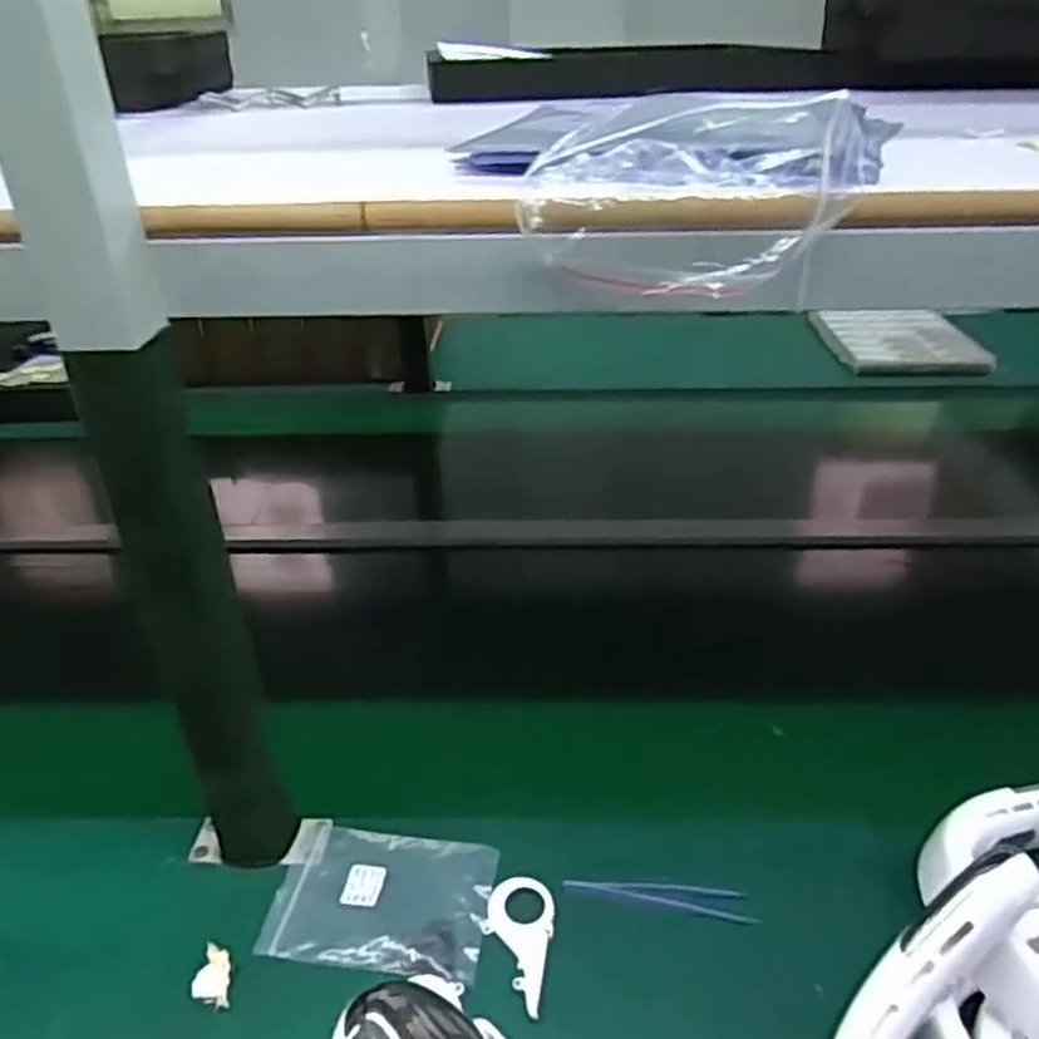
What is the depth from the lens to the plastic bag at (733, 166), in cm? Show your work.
Edge pixels: (527, 178), (881, 173)
Real size parallel to the image plane: about 17.1 cm
Apparent size = sqrt((881 - 527)^2 + (178 - 173)^2) = 354 px
Focal length: about 830 px
Depth = focal length * real size / apparent size = 830 * 17.1 / 354 = 40.1 cm
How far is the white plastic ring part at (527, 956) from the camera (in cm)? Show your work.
Edge pixels: (542, 883), (527, 1016)
Real size parallel to the image plane: about 8.9 cm
Apparent size = sqrt((542 - 527)^2 + (1016 - 883)^2) = 134 px
Depth = focal length * real size / apparent size = 830 * 8.9 / 134 = 55.1 cm
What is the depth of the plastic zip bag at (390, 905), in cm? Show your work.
Edge pixels: (275, 896), (486, 928)
Real size parallel to the image plane: about 15.0 cm
Apparent size = sqrt((486 - 275)^2 + (928 - 896)^2) = 213 px
Depth = focal length * real size / apparent size = 830 * 15.0 / 213 = 58.5 cm
